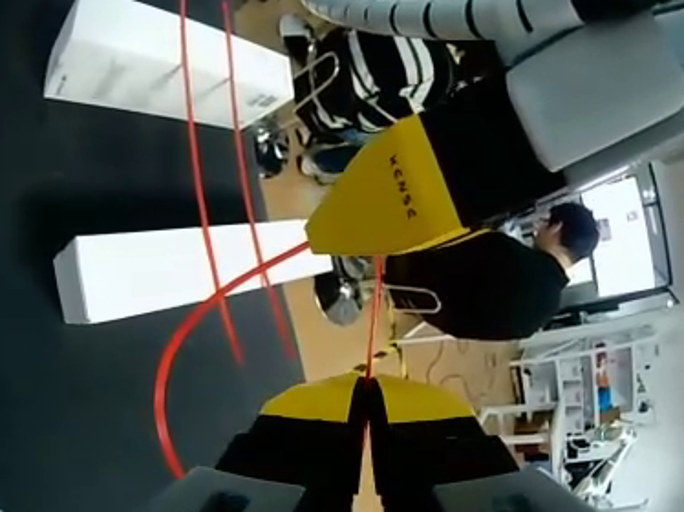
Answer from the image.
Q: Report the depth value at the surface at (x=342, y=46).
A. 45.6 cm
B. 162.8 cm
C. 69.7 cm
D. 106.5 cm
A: D.
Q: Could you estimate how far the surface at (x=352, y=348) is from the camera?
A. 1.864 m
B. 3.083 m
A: A.
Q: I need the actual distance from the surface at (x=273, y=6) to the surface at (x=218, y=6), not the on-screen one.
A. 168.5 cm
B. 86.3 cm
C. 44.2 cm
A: A.
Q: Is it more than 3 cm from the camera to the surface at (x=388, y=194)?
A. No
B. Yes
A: B.
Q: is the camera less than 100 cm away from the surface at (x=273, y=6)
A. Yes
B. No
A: B.
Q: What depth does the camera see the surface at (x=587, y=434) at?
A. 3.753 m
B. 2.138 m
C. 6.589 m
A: B.
